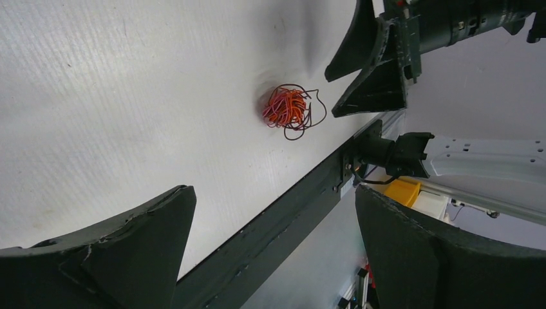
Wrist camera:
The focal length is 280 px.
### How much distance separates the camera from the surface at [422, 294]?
roughly 8.1 centimetres

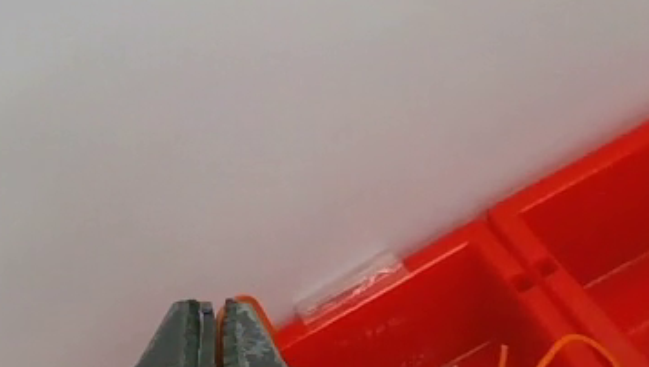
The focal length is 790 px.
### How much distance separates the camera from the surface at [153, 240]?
roughly 26.0 centimetres

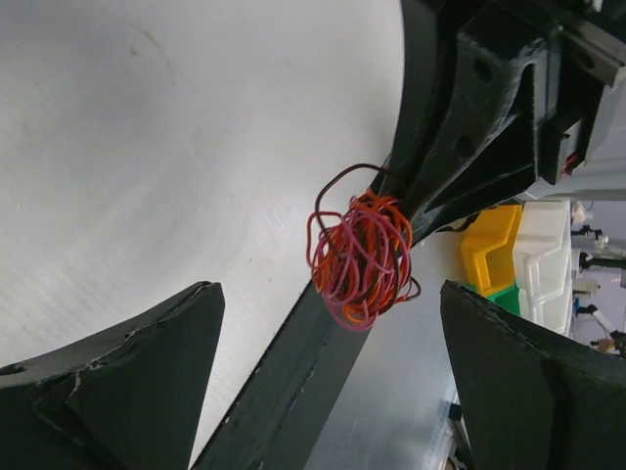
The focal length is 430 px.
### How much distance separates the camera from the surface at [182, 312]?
roughly 11.1 centimetres

